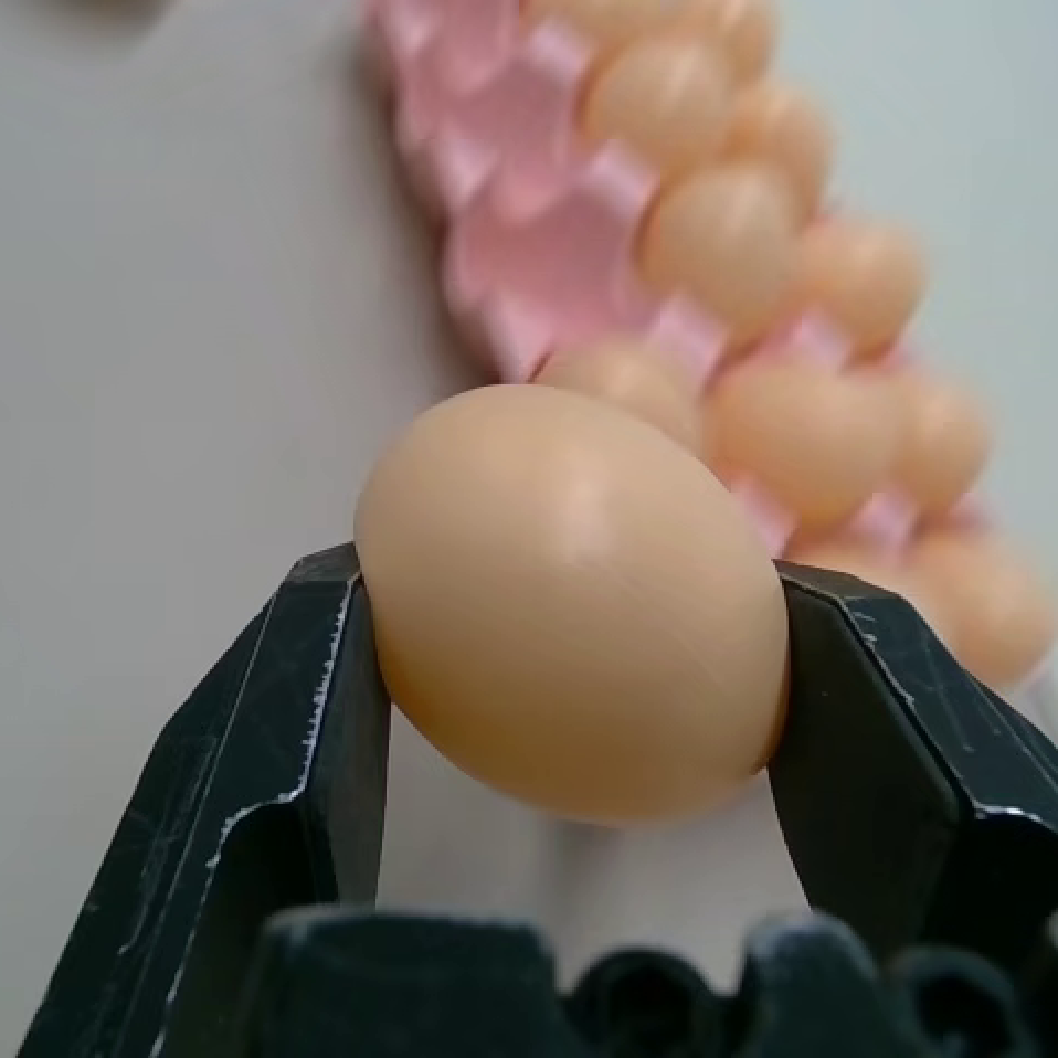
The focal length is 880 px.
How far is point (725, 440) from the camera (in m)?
0.196
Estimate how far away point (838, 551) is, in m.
0.194
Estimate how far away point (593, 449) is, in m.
0.084
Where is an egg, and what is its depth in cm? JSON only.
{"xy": [575, 593], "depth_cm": 7.7}
